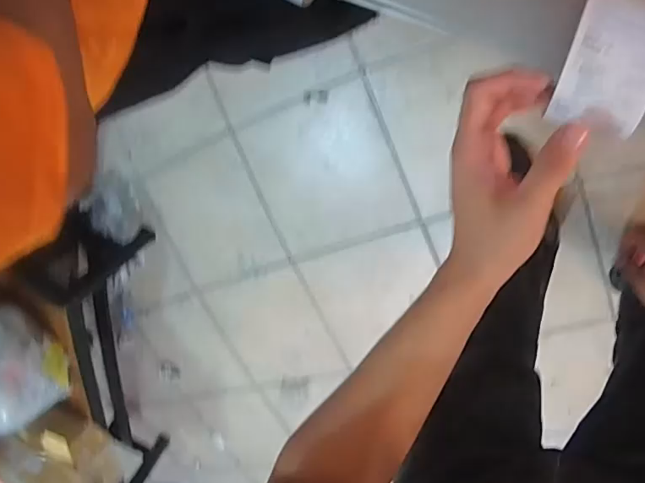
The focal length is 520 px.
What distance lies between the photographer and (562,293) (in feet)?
3.93

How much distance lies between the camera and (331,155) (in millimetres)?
1265

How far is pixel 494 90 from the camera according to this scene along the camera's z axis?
0.29 meters

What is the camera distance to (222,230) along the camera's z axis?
1.49 m

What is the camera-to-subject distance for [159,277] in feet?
5.53

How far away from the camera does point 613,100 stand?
0.870 ft

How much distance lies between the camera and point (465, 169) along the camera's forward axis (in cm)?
31.5

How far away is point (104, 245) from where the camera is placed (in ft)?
5.14

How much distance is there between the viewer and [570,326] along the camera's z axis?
48.21 inches
